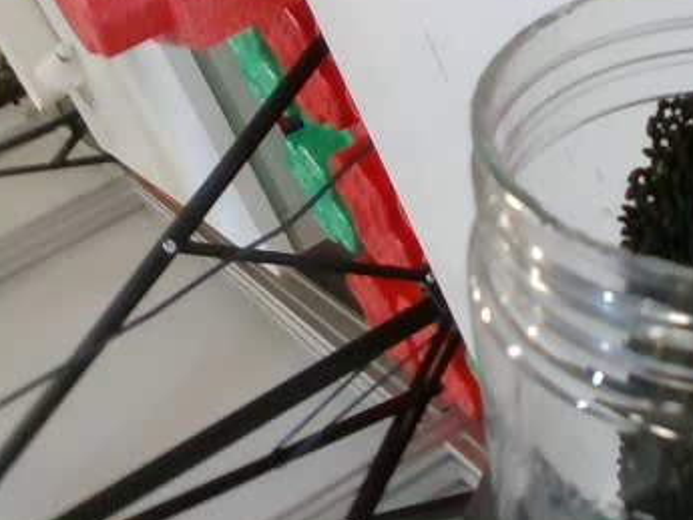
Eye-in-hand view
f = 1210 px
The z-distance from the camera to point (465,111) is 0.58 m.
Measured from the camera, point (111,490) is 0.88 m away.
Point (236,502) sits 1.22 m from the camera.
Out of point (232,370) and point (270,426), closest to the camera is point (270,426).
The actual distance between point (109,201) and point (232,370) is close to 1.12 m.
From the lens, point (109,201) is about 2.77 m away.
